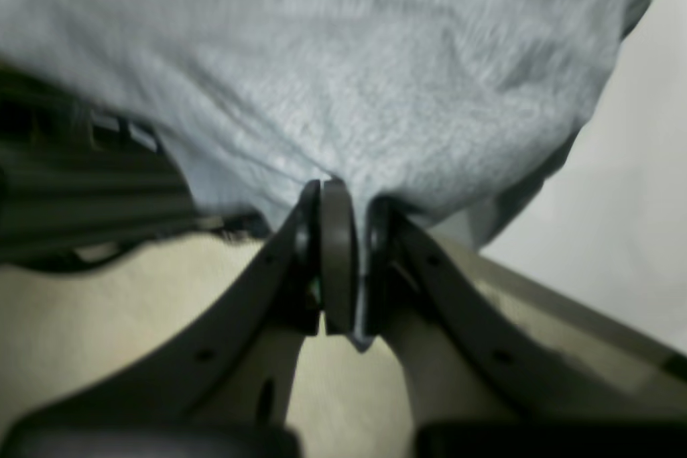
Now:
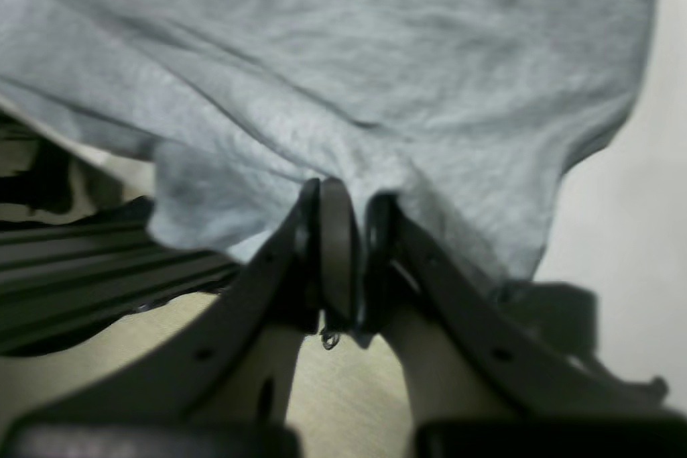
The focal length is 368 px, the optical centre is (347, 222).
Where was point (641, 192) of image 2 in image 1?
[683, 66]
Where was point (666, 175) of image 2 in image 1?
out of view
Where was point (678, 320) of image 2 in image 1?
out of view
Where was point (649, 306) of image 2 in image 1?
[686, 168]
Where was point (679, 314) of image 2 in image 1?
out of view
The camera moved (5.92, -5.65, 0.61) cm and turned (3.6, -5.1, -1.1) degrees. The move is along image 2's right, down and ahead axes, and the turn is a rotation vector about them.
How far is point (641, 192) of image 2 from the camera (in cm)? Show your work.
Match in image 1: (683, 66)
Lens distortion: small
Without the rotation = (683, 66) rotated by (-3.6, 5.1, 1.1) degrees = (742, 87)
Parallax in y = 87 − 192 = -105 px
Pixels from centre = 87 − 222 = -135 px
Depth = (focal length × move down − pixels from centre × move ahead) ÷ parallax = (368 × (-5.65) − (-135) × 0.61) ÷ (-105) = (-2079.2 − (-82.35)) ÷ (-105) = -1996.85 ÷ (-105) = 19.0 cm
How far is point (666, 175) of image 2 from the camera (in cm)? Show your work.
Match in image 1: out of view, so can't triangulate
Estimated depth ≈ 18.0 cm
